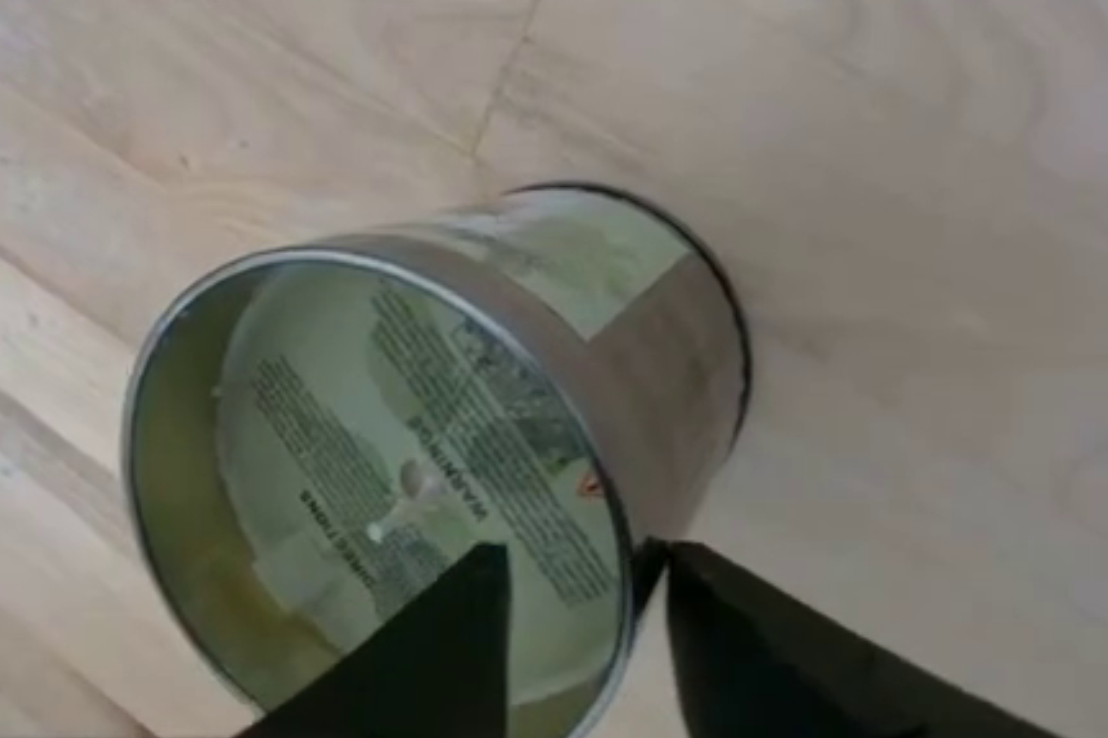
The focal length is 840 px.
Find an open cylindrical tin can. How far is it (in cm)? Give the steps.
Pixel: (451, 453)
Endpoints: (163, 316), (661, 556)
Size in pixels = sqrt((661 - 163)^2 + (556 - 316)^2) = 553 px
Physical size: about 7.0 cm
Distance = focal length * physical size / size in pixels = 840 * 7.0 / 553 = 10.6 cm
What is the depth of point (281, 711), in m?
0.064
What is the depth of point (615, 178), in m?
0.165
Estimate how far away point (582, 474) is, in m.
0.110
